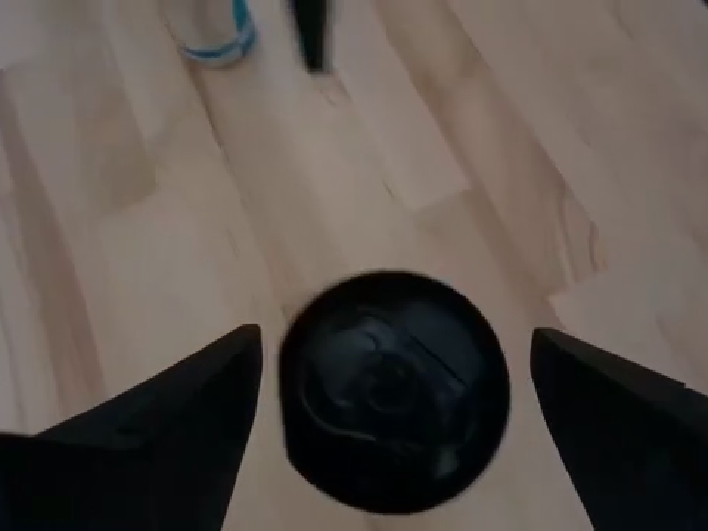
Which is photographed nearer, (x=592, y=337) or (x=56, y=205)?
(x=592, y=337)

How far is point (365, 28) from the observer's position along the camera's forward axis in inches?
13.29

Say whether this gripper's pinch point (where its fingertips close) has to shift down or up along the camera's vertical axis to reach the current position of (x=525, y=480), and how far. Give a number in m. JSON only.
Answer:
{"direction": "down", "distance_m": 0.090}

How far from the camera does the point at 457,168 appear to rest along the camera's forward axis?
297 millimetres

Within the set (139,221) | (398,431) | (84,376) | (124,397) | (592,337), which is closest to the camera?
(124,397)

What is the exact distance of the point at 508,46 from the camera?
0.32 metres

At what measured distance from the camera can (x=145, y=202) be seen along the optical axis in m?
0.31

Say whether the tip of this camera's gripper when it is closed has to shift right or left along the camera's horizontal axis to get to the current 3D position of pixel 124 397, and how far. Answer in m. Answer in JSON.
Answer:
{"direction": "left", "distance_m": 0.046}

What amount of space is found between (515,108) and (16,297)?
13.30 inches

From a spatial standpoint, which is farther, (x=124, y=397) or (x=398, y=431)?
(x=398, y=431)

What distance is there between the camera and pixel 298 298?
282 mm

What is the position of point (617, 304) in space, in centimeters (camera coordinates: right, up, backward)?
(14.7, -2.2, -26.2)

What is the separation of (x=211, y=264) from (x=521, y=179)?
197 mm

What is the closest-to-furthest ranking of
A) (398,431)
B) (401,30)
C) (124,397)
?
(124,397), (398,431), (401,30)

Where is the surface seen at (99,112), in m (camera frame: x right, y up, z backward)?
(-0.179, 0.107, -0.338)

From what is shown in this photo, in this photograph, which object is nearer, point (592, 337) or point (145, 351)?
point (592, 337)

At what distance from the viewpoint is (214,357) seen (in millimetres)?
84

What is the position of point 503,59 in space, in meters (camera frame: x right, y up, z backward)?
(0.101, 0.139, -0.319)

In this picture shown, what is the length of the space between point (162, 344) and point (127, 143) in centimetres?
14.4

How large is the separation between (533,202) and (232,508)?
0.792 ft

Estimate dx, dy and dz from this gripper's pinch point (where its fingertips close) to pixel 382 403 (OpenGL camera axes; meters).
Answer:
(-0.007, -0.010, 0.006)

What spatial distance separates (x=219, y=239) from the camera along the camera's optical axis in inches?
11.76

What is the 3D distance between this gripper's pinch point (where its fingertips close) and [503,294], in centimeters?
17.6

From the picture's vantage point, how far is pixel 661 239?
27.0 cm

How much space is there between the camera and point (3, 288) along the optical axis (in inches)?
11.96

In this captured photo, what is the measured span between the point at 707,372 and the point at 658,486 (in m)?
0.23

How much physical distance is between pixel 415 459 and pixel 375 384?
18 mm
